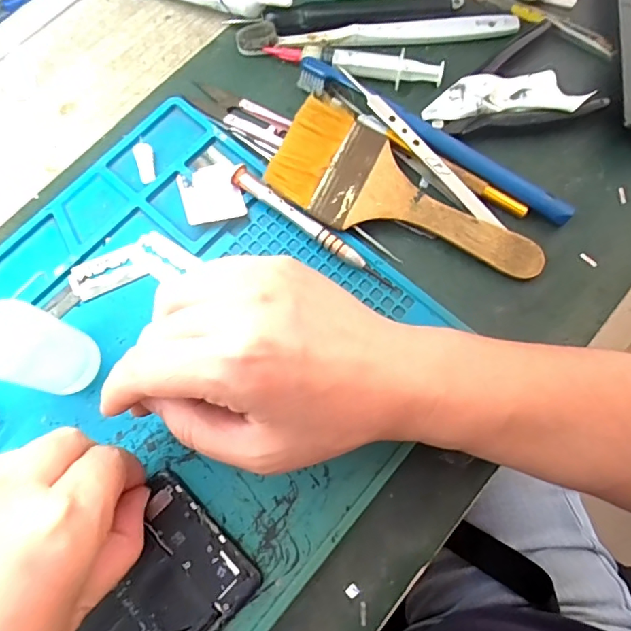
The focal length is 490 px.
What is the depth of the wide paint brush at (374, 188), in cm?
28.0
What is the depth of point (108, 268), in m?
0.276
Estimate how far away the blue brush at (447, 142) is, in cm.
29.1
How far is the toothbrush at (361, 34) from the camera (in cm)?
31.9
